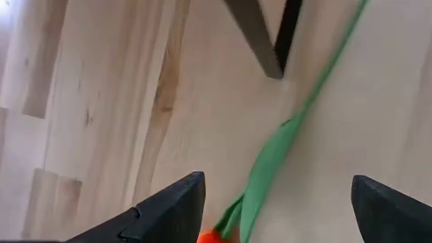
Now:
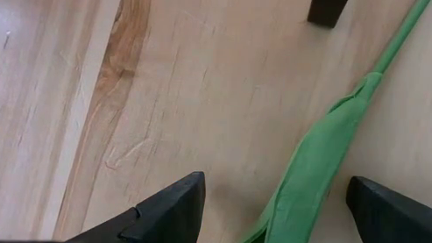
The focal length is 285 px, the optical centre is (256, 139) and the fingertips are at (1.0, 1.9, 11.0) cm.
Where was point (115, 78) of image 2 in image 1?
[161, 112]
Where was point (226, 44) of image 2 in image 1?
[222, 91]
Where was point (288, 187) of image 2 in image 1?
[251, 182]
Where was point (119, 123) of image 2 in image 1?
[165, 137]
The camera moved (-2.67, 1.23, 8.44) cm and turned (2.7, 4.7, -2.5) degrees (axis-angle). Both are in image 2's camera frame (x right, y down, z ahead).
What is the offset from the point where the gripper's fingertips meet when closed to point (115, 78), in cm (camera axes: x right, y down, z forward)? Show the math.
Match in image 1: (161, 112)
Lens distortion: small
Corrected for the turn = (161, 112) rotated by (-2.7, -4.7, 2.5) degrees = (136, 120)
Shift in y = 120 - 78 = 42 px
Pixels from centre = 120 - 139 = -19 px
Depth = (focal length × move down - pixels from centre × move ahead) / shift = (285 × 1.23 - (-19) × 8.44) / 42 = (350.55 - (-160.36)) / 42 = 510.91 / 42 = 12.2 cm
Right of the camera = (x - centre x) × depth / focal length = (115 - 256) × 12.2 / 285 = -6.0 cm
Down from the camera = (y - centre y) × depth / focal length = (78 - 139) × 12.2 / 285 = -2.6 cm
Offset = (right, down, depth) - fingertips = (-6.0, -2.6, 12.2) - (1.0, 1.9, 11.0) = (-7.0, -4.5, 1.2) cm
Is that point where the fingertips would close? no
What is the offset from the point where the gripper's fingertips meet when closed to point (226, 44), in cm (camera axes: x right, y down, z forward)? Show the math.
Match in image 1: (222, 91)
Lens distortion: small
Corrected for the turn = (222, 91) rotated by (-2.7, -4.7, 2.5) degrees = (200, 102)
Shift in y = 102 - 44 = 58 px
Pixels from centre = 102 - 139 = -37 px
Depth = (focal length × move down - pixels from centre × move ahead) / shift = (285 × 1.23 - (-37) × 8.44) / 58 = (350.55 - (-312.28)) / 58 = 662.83 / 58 = 11.4 cm
Right of the camera = (x - centre x) × depth / focal length = (226 - 256) × 11.4 / 285 = -1.2 cm
Down from the camera = (y - centre y) × depth / focal length = (44 - 139) × 11.4 / 285 = -3.8 cm
Offset = (right, down, depth) - fingertips = (-1.2, -3.8, 11.4) - (1.0, 1.9, 11.0) = (-2.2, -5.7, 0.4) cm
Is that point where the fingertips would close? no
